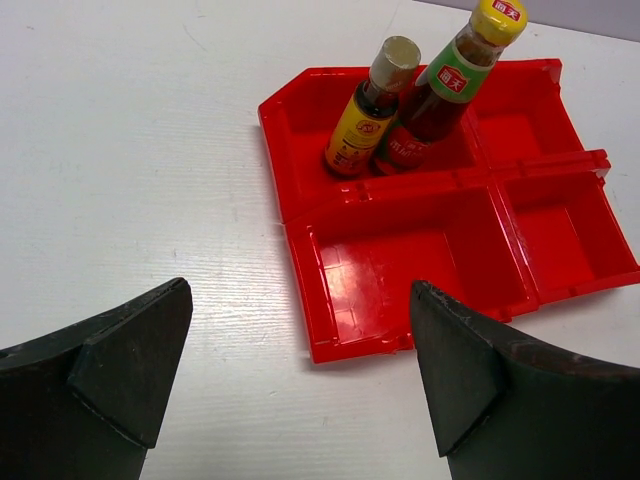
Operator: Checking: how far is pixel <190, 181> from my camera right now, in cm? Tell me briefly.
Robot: Looks like 36.4 cm.
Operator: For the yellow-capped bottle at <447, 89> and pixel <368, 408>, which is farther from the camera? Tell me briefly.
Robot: Looks like pixel <368, 408>.
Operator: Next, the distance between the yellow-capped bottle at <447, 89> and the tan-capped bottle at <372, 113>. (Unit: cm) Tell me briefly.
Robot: Just about 5.6 cm.
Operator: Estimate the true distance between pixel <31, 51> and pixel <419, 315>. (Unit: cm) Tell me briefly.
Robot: ~43.9 cm
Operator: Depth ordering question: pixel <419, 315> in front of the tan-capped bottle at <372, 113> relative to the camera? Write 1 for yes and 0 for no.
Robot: 1
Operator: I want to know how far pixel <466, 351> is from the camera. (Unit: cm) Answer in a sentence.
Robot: The camera is 9.4 cm from pixel <466, 351>.
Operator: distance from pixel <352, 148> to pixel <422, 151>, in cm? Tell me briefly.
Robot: About 6.2 cm, straight-line.
